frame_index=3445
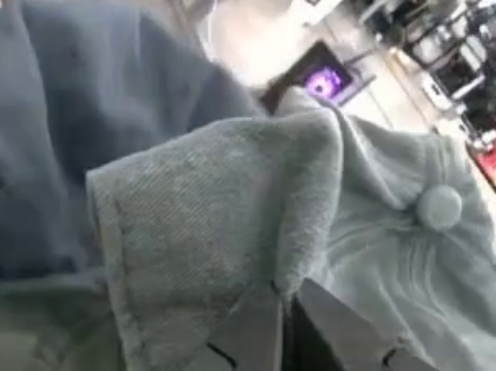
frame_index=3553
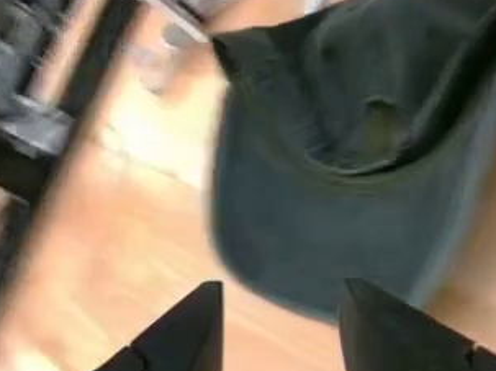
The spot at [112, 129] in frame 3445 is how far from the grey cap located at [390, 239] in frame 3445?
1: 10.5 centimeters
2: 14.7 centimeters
1
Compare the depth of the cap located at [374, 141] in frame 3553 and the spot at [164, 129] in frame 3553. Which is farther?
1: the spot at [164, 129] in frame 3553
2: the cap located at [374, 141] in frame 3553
1
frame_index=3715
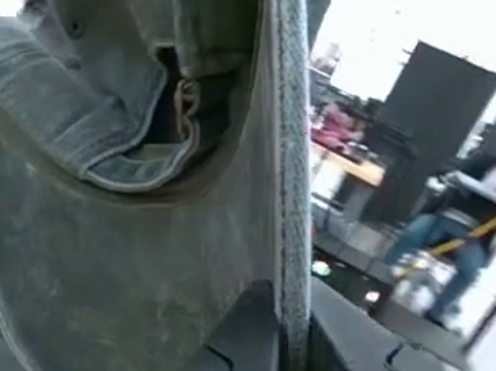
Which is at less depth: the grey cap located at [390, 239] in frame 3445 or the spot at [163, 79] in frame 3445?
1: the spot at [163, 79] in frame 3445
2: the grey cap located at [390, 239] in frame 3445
2
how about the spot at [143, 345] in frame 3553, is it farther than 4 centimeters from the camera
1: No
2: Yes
2
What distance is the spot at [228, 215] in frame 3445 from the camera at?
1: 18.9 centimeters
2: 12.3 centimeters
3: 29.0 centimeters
2
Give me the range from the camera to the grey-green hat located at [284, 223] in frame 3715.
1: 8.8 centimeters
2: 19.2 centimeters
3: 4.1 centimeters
1
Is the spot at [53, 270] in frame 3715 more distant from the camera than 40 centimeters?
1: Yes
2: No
2
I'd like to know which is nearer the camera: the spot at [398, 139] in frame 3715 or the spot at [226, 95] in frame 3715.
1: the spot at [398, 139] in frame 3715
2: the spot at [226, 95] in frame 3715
2
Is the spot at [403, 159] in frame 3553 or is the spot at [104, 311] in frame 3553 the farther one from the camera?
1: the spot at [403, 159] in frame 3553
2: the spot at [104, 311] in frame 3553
2
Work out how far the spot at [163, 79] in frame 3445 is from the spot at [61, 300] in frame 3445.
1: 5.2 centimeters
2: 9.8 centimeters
2
